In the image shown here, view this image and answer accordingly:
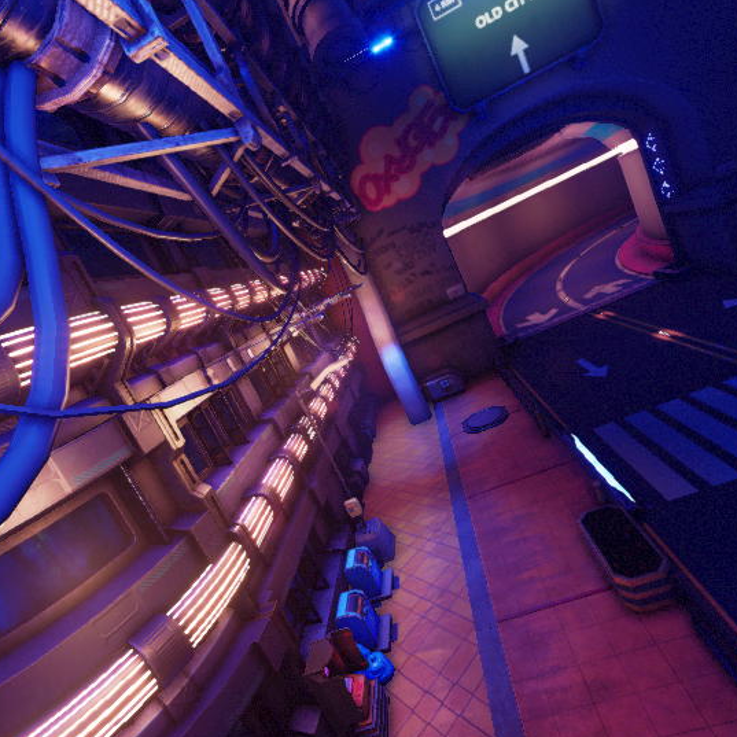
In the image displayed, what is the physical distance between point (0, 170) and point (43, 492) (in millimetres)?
4660

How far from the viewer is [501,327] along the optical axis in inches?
1329

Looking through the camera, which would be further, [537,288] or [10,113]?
[537,288]

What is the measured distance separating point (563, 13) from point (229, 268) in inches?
774

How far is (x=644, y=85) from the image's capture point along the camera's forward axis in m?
21.9

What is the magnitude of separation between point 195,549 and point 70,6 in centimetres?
736

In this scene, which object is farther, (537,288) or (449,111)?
(537,288)

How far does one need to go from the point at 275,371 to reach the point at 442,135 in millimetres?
16013

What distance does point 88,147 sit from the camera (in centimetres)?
1067

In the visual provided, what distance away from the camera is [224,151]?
21.2 ft

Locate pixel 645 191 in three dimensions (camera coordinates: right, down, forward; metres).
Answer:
(18.85, -12.10, 29.96)

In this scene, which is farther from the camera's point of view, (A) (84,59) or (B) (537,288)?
(B) (537,288)

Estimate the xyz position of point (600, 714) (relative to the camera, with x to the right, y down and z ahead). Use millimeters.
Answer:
(3789, 5650, 7404)

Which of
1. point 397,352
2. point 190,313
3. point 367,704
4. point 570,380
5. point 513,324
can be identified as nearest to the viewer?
point 367,704

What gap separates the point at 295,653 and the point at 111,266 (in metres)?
9.14

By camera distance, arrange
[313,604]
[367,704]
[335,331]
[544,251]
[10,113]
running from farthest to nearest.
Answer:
1. [544,251]
2. [335,331]
3. [313,604]
4. [367,704]
5. [10,113]

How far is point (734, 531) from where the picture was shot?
9.57m

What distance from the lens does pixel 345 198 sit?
16687 mm

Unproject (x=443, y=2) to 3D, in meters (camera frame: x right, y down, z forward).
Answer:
(3.57, -17.42, 20.48)

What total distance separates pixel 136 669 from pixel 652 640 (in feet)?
28.1

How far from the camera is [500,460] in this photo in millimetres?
15909

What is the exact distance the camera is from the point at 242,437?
1192 cm

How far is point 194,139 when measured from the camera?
5675mm
